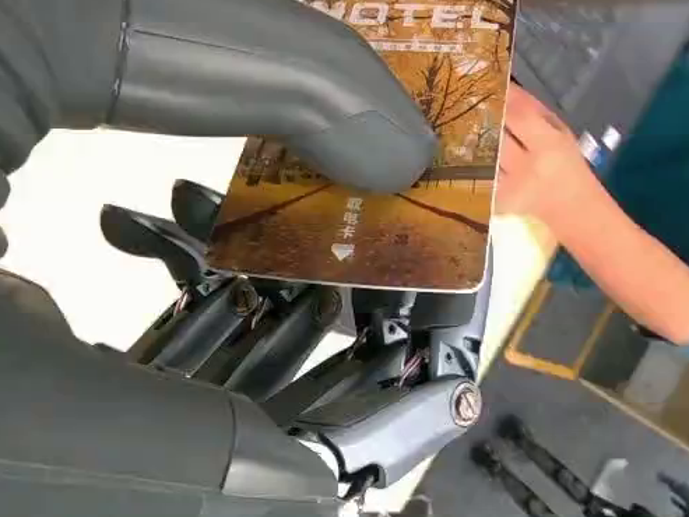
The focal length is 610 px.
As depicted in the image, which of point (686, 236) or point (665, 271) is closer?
point (665, 271)

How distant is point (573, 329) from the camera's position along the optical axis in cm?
249.0

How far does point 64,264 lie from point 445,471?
2.063m

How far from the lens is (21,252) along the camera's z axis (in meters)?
0.297

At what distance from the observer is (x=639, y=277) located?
1.729 feet

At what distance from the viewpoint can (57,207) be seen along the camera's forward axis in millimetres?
298

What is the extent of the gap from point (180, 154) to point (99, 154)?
3.9 cm

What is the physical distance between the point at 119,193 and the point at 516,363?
2.091 m

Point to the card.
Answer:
[389,200]

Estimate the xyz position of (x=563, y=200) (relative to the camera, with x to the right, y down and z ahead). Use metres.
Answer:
(0.168, -0.045, 0.447)

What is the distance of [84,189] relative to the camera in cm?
30.1

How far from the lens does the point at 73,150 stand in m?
0.289

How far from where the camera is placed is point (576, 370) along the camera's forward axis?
2.607m

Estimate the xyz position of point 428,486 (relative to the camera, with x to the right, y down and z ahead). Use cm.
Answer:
(30.4, 82.3, 213.3)

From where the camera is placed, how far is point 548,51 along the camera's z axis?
0.429 meters

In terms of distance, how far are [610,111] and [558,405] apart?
228.5cm

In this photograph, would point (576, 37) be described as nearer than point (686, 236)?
Yes

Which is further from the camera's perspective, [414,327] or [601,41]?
[601,41]
